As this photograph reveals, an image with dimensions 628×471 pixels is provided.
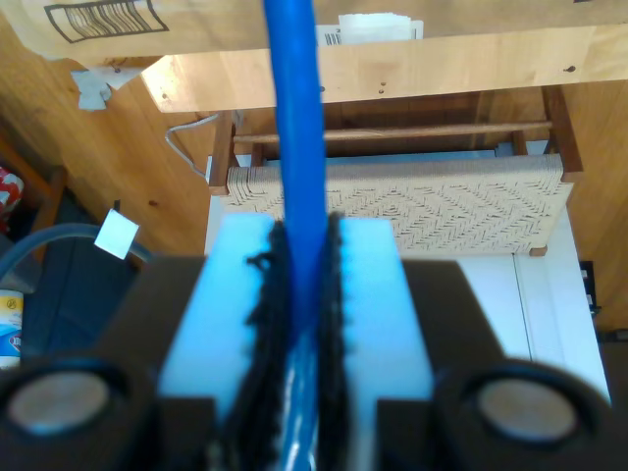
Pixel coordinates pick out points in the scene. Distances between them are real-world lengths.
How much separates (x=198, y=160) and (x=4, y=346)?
74.4 centimetres

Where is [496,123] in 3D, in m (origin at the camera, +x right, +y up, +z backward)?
(0.449, 0.284, -1.544)

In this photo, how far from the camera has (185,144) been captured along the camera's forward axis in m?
1.80

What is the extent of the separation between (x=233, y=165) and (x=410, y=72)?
971 mm

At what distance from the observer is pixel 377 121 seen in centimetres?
162.6

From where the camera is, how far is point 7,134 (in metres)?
1.75

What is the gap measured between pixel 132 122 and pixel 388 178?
0.77 m

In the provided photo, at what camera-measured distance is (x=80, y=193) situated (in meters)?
2.00

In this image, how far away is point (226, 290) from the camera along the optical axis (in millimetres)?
82

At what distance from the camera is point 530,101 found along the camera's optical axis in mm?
1534

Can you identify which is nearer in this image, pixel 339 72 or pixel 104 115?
pixel 339 72

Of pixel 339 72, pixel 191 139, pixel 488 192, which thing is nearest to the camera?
pixel 339 72

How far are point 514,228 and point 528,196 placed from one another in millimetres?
126

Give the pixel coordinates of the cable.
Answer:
(294, 119)

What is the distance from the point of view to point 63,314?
5.699 ft

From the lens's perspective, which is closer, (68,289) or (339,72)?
(339,72)

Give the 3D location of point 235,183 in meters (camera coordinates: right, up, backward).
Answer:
(-0.210, 0.121, -1.456)

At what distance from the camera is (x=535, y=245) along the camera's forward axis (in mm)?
1558
